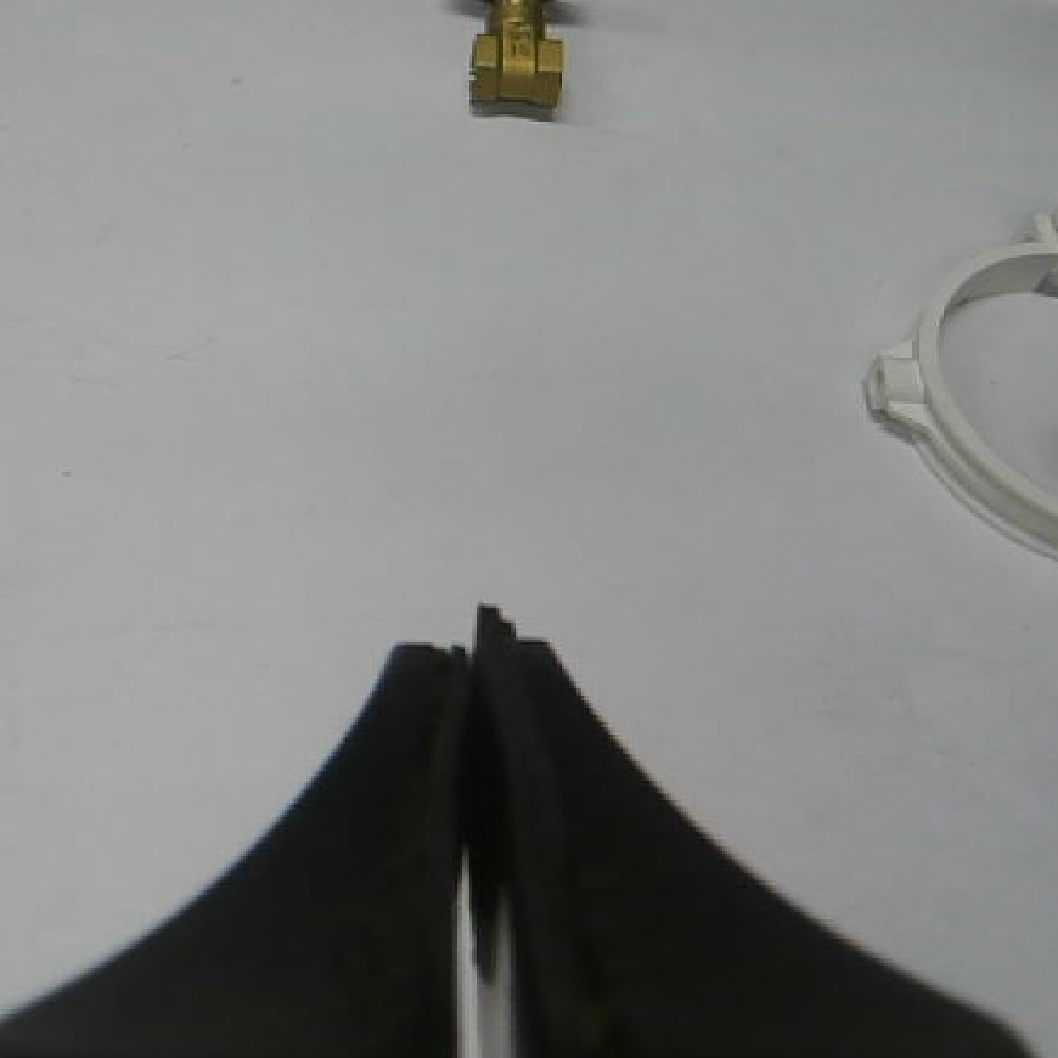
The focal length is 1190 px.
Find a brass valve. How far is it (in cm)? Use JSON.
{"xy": [516, 64], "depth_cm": 44.8}
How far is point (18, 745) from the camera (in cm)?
31.1
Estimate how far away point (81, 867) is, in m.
0.296
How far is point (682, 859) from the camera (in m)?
0.080
